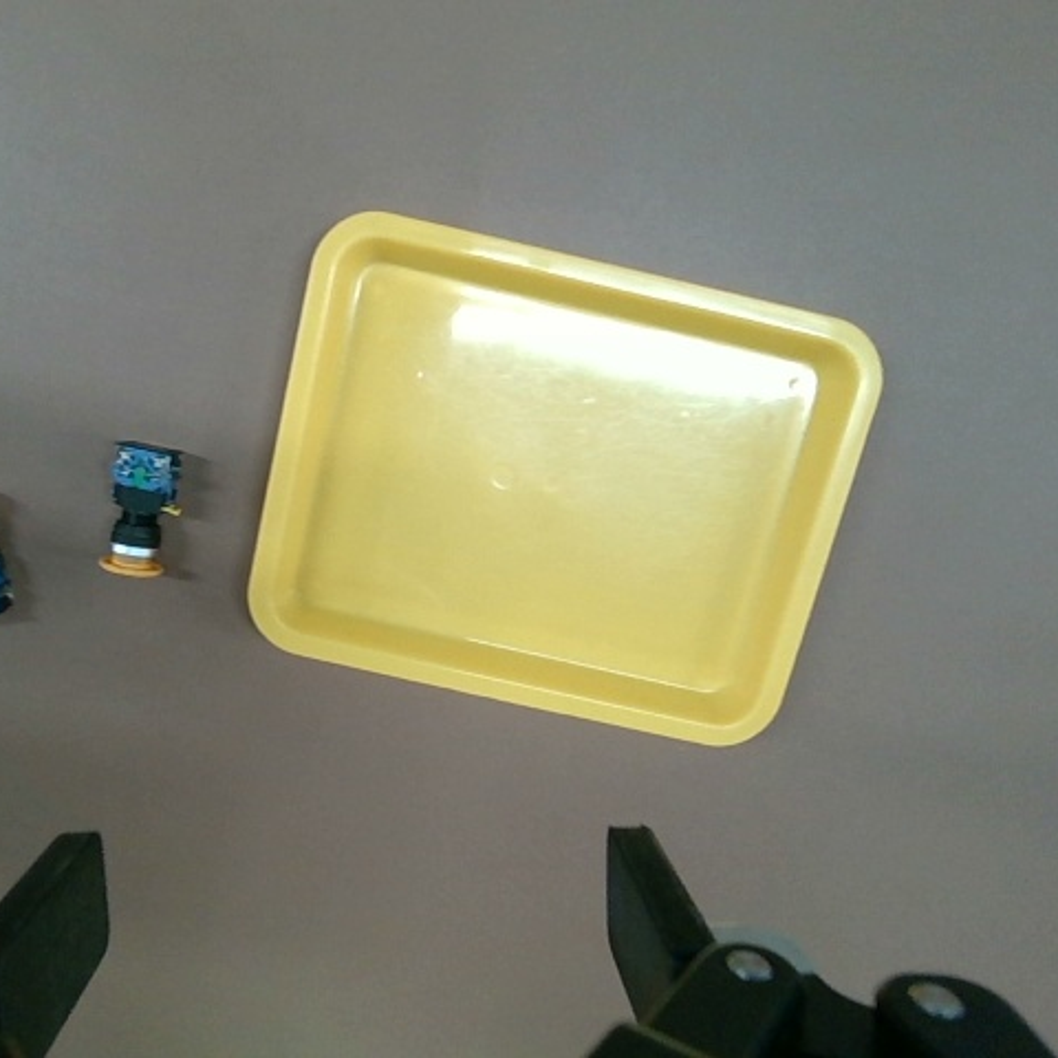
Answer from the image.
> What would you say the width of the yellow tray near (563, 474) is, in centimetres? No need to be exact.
33 centimetres
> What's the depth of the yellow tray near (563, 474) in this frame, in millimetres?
525 millimetres
